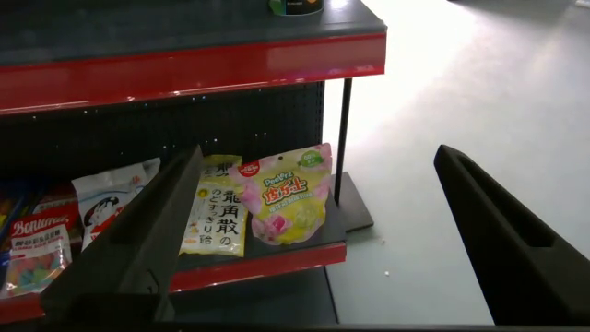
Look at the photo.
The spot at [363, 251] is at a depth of 3.5 ft.
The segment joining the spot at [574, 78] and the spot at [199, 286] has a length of 7.5 ft.
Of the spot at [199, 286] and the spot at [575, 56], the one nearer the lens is the spot at [199, 286].
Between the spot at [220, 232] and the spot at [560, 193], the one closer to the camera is the spot at [220, 232].
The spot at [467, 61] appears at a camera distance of 6.1 ft.
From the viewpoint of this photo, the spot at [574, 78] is 5.8 ft away.
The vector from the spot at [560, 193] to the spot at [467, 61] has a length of 3.2 ft.
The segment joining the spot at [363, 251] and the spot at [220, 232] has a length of 2.1 ft.
